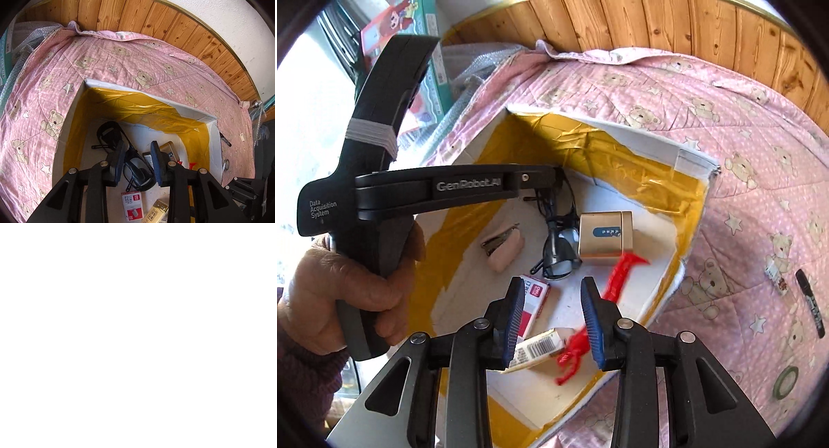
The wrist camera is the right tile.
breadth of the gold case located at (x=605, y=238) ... 5 centimetres
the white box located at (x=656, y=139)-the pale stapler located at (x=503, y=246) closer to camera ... The white box
